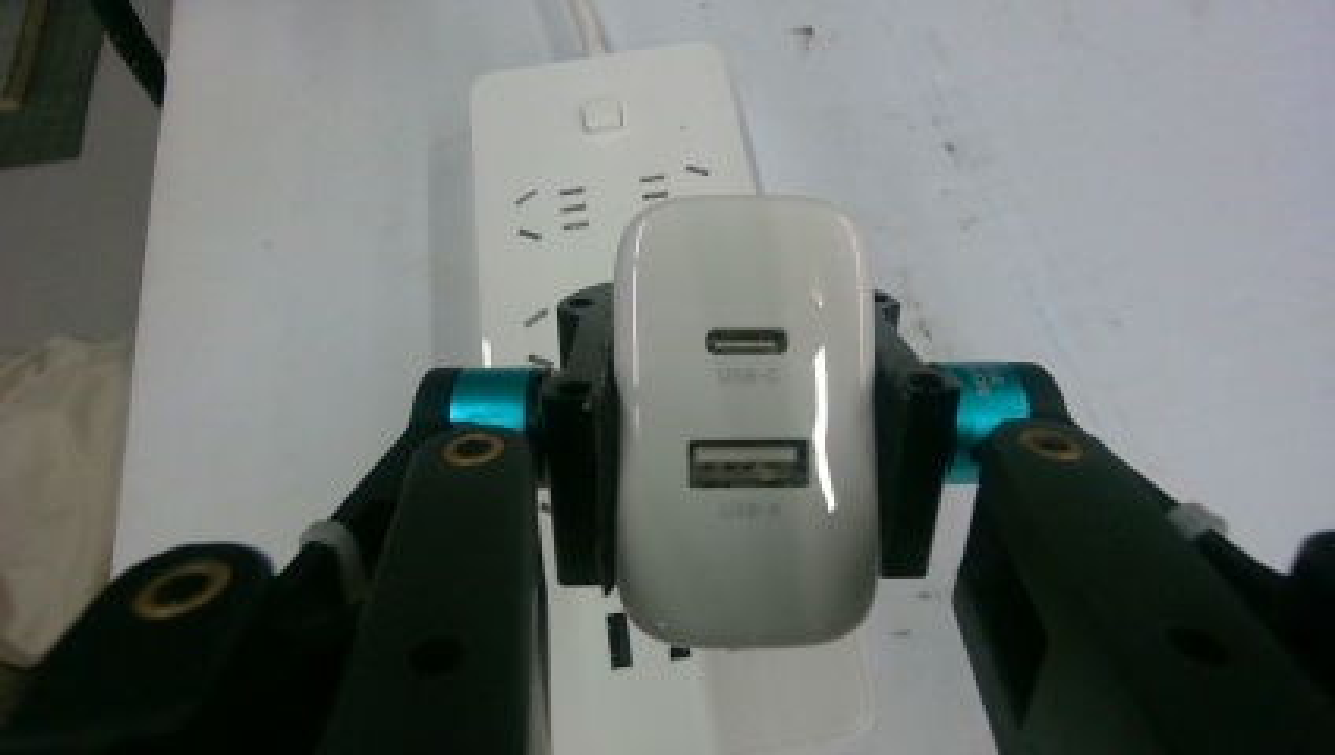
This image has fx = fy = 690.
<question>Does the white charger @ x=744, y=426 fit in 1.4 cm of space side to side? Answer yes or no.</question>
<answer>No</answer>
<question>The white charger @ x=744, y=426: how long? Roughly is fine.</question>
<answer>6 cm</answer>
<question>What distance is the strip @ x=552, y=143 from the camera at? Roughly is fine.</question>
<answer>22 cm</answer>
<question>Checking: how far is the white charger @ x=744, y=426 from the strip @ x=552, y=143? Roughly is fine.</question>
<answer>15 cm</answer>
